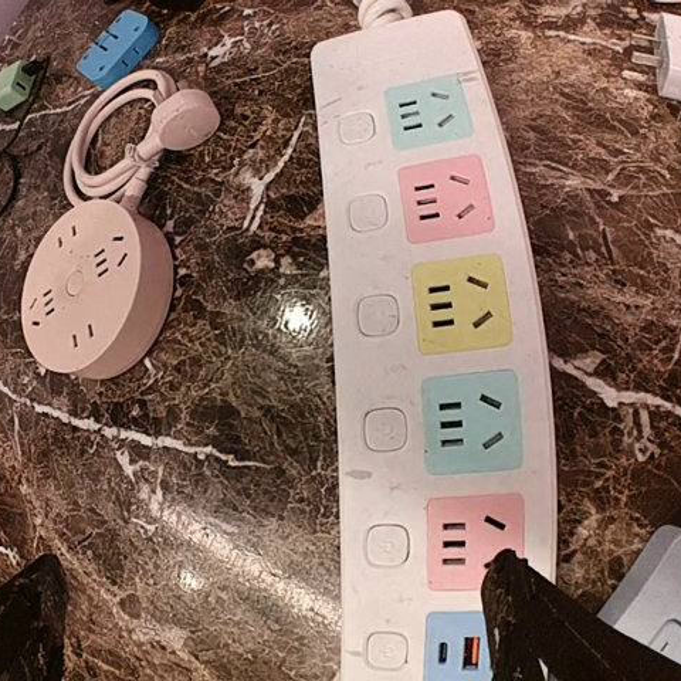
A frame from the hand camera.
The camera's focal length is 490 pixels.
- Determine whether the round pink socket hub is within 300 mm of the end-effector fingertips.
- yes
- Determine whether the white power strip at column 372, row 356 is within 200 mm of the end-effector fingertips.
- yes
